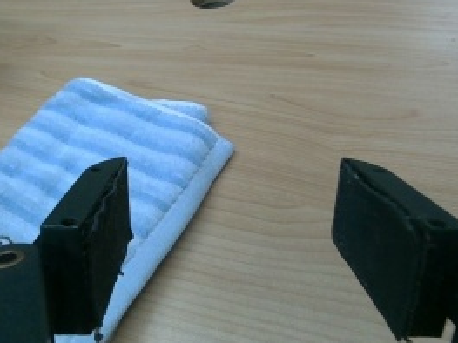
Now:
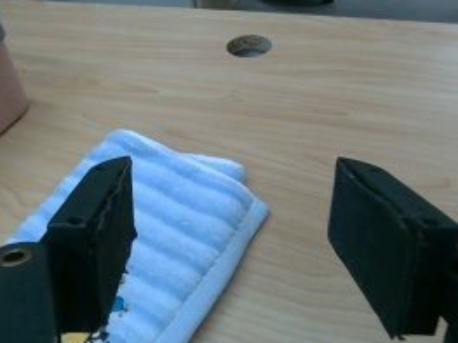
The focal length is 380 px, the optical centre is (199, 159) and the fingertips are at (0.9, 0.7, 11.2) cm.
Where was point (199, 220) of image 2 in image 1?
[160, 160]
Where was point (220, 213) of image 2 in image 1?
[182, 151]
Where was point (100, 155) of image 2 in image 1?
[56, 105]
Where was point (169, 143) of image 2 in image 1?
[129, 89]
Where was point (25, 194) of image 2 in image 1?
out of view
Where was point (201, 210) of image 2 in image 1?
[163, 150]
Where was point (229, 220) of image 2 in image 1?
[191, 157]
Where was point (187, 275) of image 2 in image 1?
[148, 213]
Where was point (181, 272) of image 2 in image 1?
[142, 210]
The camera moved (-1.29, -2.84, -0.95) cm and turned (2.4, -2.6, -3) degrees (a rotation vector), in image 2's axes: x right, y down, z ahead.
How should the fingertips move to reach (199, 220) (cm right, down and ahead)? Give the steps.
Match in image 1: (160, 160)
Lens distortion: small
Corrected for the turn = (160, 160) rotated by (-2.4, 2.6, 3) degrees = (177, 174)
Disparity in y = 174 - 220 = -46 px
Pixels from centre = 174 - 159 = 15 px
Depth = (focal length * move down - pixels from centre * move ahead) / disparity = (380 * (-2.84) - 15 * (-0.95)) / (-46) = (-1079.2 - (-14.25)) / (-46) = -1064.95 / (-46) = 23.2 cm
Right of the camera = (x - centre x) * depth / focal length = (199 - 199) * 23.2 / 380 = 0.0 cm
Down from the camera = (y - centre y) * depth / focal length = (220 - 159) * 23.2 / 380 = 3.7 cm
Offset = (right, down, depth) - fingertips = (0.0, 3.7, 23.2) - (0.9, 0.7, 11.2) = (-0.9, 3.0, 12.0) cm
Between the fingers? no
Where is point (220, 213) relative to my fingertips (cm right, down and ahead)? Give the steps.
Match in image 1: (182, 151)
Lens distortion: small
Corrected for the turn = (182, 151) rotated by (-2.4, 2.6, 3) degrees = (199, 166)
Disparity in y = 166 - 213 = -47 px
Pixels from centre = 166 - 159 = 7 px
Depth = (focal length * move down - pixels from centre * move ahead) / disparity = (380 * (-2.84) - 7 * (-0.95)) / (-47) = (-1079.2 - (-6.65)) / (-47) = -1072.55 / (-47) = 22.8 cm
Right of the camera = (x - centre x) * depth / focal length = (220 - 199) * 22.8 / 380 = 1.3 cm
Down from the camera = (y - centre y) * depth / focal length = (213 - 159) * 22.8 / 380 = 3.2 cm
Offset = (right, down, depth) - fingertips = (1.3, 3.2, 22.8) - (0.9, 0.7, 11.2) = (0.4, 2.5, 11.6) cm
Between the fingers? no
